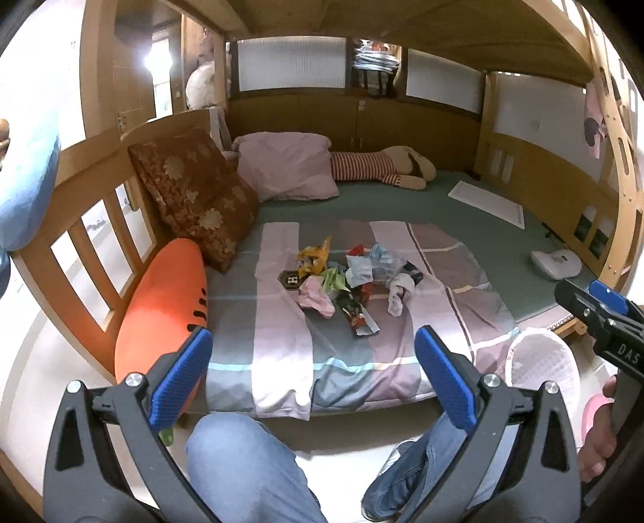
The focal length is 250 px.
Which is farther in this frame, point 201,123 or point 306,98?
point 306,98

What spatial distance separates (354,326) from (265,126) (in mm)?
1396

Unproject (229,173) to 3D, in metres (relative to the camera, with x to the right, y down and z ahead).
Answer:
(-0.308, -0.321, 0.849)

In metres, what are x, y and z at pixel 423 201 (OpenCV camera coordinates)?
(0.557, -0.294, 1.135)

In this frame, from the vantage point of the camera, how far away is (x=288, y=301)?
0.621 meters

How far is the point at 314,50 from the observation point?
118.4 cm

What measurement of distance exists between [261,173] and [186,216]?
0.518 m

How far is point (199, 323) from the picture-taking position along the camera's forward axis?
466 mm

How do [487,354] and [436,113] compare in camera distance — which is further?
[436,113]

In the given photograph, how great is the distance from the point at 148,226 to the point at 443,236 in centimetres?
102.1

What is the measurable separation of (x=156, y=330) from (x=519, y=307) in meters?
0.976

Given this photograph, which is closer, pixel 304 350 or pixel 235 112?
pixel 304 350

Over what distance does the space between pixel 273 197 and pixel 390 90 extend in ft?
4.218

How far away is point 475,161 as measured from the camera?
158.9 centimetres

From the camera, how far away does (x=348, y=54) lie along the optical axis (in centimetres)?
120.7

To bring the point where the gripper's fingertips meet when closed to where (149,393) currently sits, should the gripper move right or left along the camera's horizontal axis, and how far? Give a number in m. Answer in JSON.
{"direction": "left", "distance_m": 0.057}

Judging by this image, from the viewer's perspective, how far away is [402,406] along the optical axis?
702 mm

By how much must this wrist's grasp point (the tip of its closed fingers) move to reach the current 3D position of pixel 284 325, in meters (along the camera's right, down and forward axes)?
(-0.065, 0.118, 0.430)

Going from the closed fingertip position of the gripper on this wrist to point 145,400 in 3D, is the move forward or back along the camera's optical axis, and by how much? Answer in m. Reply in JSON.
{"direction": "back", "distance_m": 0.069}

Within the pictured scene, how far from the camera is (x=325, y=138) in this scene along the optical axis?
1.251 metres

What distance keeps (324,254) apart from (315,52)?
1.444 meters

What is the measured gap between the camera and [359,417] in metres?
0.686

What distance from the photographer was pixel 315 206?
106.1 cm

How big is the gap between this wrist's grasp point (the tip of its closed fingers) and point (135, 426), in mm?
100

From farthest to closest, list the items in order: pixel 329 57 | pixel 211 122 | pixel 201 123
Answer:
pixel 329 57 → pixel 211 122 → pixel 201 123

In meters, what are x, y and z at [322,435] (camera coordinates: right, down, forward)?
(0.031, 0.554, 0.639)

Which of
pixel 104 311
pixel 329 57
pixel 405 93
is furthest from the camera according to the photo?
pixel 405 93
